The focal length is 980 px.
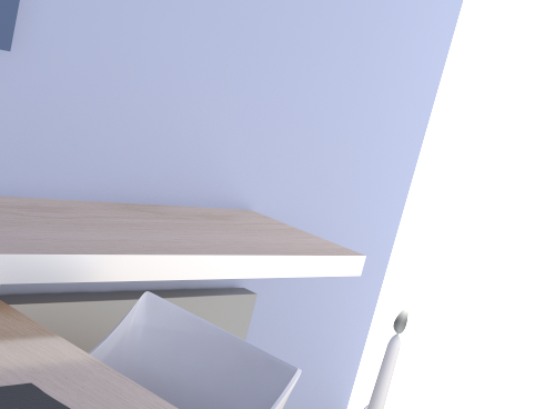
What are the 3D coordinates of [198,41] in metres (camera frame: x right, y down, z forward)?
(-0.21, -0.45, 2.75)

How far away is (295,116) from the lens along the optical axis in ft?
10.4

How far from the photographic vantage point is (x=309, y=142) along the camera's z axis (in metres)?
3.25

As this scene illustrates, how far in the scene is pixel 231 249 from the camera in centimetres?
246

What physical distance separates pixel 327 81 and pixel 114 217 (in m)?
1.03

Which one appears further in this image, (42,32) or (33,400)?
(42,32)

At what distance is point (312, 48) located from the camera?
3126mm

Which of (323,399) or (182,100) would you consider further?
(323,399)

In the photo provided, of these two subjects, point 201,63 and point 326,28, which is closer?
point 201,63

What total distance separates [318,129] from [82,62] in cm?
101

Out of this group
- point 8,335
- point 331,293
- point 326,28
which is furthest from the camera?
point 331,293

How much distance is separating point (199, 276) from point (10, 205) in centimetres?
48

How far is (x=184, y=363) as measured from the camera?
202 centimetres

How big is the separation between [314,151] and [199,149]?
1.78 feet

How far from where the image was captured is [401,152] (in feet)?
12.1

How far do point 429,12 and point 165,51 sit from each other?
1236 millimetres

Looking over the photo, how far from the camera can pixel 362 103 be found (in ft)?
11.2

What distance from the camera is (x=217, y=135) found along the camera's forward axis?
115 inches

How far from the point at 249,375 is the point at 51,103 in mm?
927

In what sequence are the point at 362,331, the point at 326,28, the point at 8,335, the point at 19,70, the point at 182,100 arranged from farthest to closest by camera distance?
the point at 362,331 → the point at 326,28 → the point at 182,100 → the point at 19,70 → the point at 8,335

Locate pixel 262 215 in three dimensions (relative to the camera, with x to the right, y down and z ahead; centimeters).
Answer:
(-3, 3, 309)

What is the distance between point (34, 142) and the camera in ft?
7.98

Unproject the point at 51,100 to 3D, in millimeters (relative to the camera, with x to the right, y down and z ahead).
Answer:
(-546, -256, 2437)
